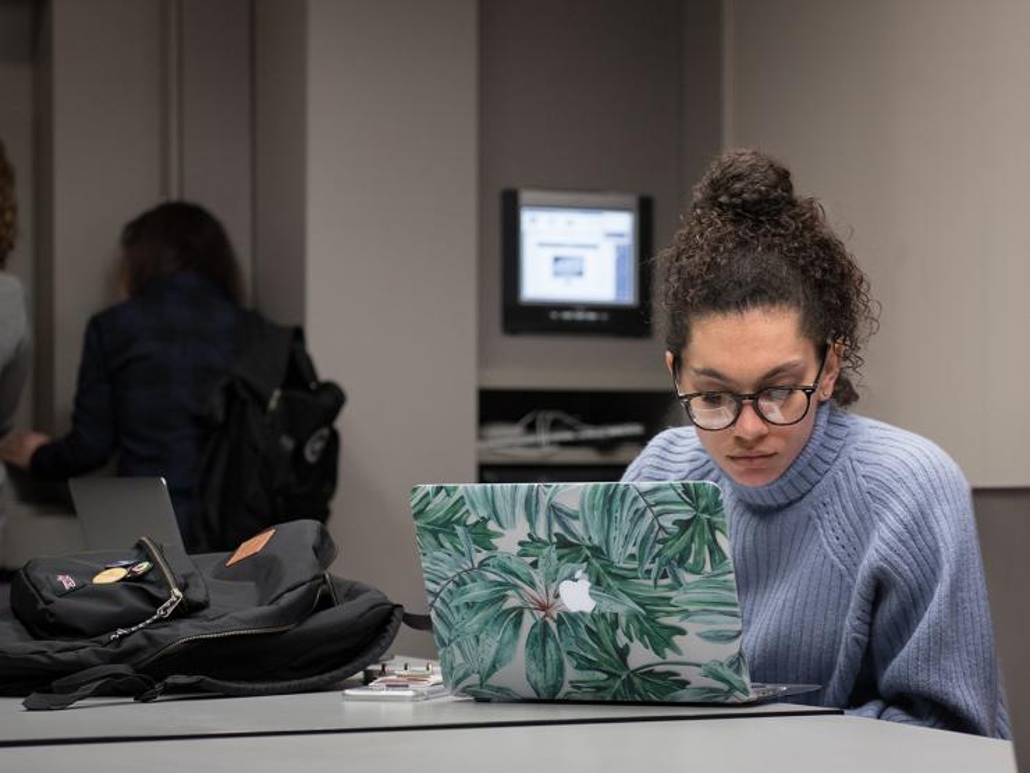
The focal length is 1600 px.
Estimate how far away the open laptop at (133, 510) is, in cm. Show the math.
Opposite edges: (75, 513), (175, 514)
Actual size ≈ 13.1 cm
Apparent size = √((175 − 75)² + (514 − 513)²) = 100 px
Depth = focal length × actual size / apparent size = 1600 × 13.1 / 100 = 209.6 cm
